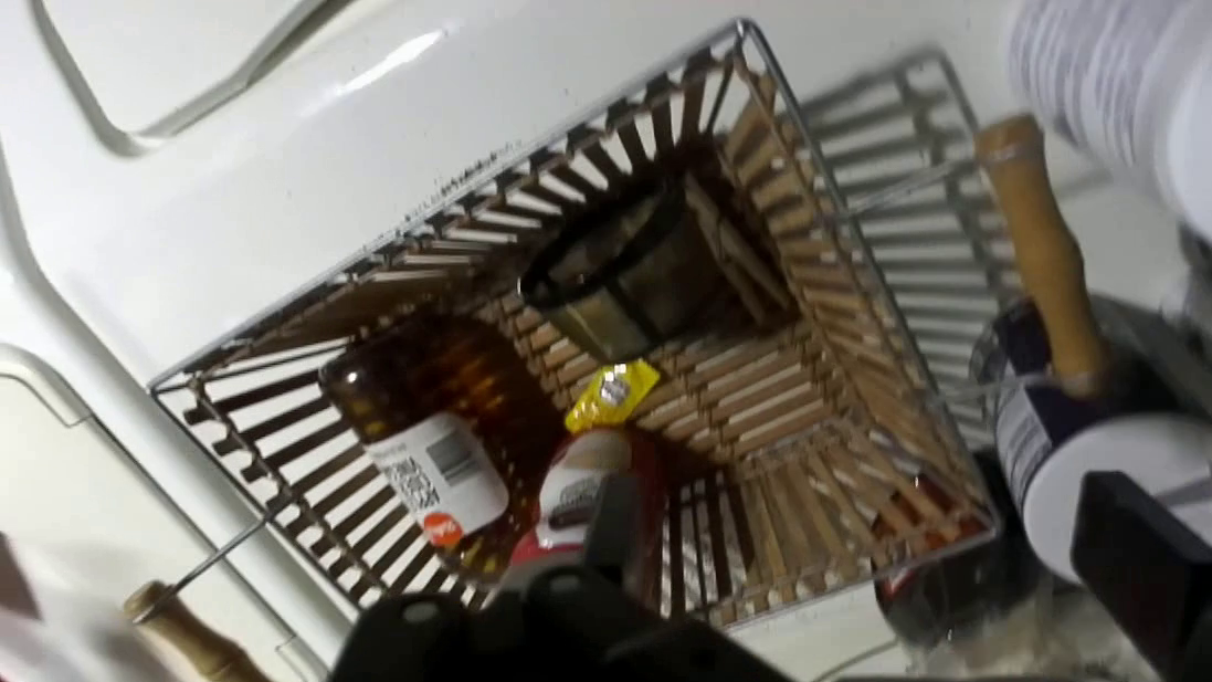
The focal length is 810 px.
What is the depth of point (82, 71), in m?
0.423
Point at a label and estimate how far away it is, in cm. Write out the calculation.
Pixel: (429, 460)
Edges: (409, 428), (479, 526)
Apparent span = sqrt((479 - 409)^2 + (526 - 428)^2) = 120 px
True span: about 6.3 cm
Depth = focal length * true span / apparent span = 810 * 6.3 / 120 = 42.5 cm
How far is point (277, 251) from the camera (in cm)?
45.2
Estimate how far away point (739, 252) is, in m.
0.411
